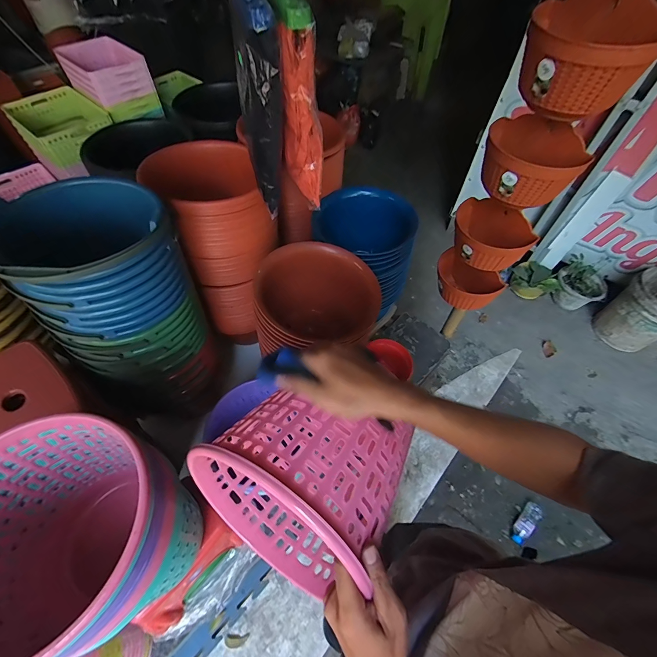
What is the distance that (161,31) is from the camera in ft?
3.927

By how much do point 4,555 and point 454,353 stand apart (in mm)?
1679

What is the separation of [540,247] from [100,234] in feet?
7.331

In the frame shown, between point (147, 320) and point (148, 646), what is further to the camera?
point (148, 646)

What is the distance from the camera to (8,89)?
137.7 cm

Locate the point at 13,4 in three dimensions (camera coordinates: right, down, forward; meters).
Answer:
(-1.673, -1.716, 1.722)

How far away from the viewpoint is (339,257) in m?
0.813

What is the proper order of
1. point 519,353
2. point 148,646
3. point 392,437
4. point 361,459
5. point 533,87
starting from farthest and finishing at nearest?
point 519,353 → point 148,646 → point 533,87 → point 392,437 → point 361,459

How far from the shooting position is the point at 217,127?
944mm

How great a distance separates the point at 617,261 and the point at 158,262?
219.0cm

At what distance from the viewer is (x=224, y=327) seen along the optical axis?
38.20 inches

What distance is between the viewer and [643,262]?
1660mm

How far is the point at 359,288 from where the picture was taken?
32.54 inches

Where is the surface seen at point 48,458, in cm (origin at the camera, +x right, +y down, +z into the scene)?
(-41.0, 19.0, 47.5)

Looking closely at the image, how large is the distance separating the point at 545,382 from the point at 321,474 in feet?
5.595

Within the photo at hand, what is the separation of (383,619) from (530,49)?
0.799 m

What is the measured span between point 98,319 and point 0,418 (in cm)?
25.2

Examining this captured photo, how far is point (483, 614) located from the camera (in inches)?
12.76

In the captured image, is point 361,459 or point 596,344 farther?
point 596,344

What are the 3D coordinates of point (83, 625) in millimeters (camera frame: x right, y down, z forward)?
(-245, 296, 324)

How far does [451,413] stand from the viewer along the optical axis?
0.360 m

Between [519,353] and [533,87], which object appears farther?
[519,353]

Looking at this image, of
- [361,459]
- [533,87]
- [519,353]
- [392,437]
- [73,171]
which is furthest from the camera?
[519,353]
